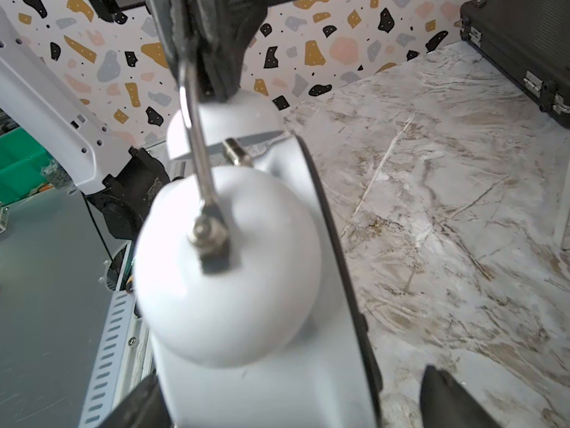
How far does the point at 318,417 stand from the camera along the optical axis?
8.0 centimetres

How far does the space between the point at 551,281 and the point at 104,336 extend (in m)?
0.513

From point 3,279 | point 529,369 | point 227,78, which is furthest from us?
point 3,279

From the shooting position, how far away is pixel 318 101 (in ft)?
2.226

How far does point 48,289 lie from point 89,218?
0.134 meters

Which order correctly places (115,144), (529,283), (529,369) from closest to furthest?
(529,369) < (529,283) < (115,144)

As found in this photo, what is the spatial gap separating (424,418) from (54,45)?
2.592 ft

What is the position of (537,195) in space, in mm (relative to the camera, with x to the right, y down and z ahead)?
(286, -20, 404)

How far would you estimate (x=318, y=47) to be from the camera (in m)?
0.699

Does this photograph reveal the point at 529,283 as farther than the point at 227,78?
Yes

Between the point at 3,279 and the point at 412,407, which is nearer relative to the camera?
the point at 412,407

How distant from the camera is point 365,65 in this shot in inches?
28.88

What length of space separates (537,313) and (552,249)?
2.79 inches

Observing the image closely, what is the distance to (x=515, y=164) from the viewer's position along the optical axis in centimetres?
43.8

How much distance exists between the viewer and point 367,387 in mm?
78

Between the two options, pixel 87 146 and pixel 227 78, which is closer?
pixel 227 78

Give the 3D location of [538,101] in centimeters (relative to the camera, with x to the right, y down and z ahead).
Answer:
(34.5, -14.3, 47.4)

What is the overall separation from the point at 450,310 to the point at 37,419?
1.548 ft

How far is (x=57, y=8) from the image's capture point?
616 mm

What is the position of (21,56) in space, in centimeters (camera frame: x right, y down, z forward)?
(-26.1, -14.6, 36.1)

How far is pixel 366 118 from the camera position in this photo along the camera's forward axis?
0.597 metres

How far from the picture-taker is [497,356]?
0.325 m

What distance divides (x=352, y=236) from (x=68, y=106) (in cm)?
35.0
